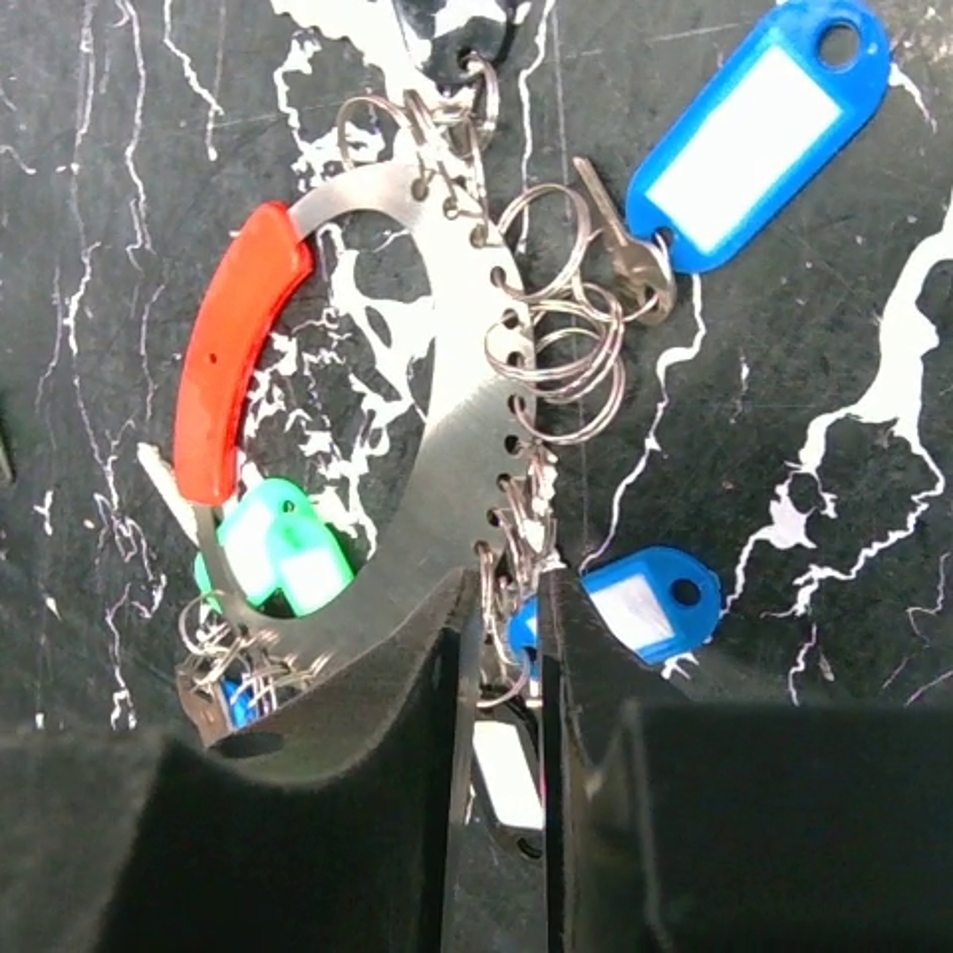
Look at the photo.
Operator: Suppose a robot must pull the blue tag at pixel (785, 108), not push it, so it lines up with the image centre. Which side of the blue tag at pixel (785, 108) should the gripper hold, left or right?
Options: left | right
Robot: left
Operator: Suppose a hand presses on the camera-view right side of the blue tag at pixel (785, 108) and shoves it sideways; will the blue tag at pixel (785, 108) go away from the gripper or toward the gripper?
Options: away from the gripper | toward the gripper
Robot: toward the gripper
